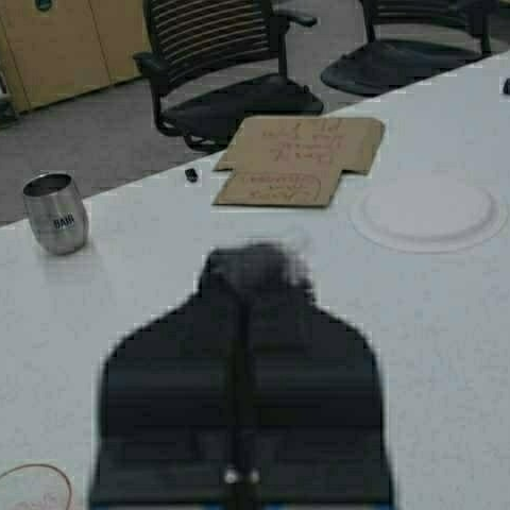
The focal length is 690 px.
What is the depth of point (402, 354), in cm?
73.3
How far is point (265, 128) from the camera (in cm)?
121.8
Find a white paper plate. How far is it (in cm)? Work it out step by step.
Pixel: (431, 213)
Endpoints: (351, 213), (507, 213)
Span in pixels = 507 − 351 = 156 px
True span ≈ 21.1 cm
Depth = focal length × true span / span in pixels = 690 × 21.1 / 156 = 93.3 cm
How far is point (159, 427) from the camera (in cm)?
10.7
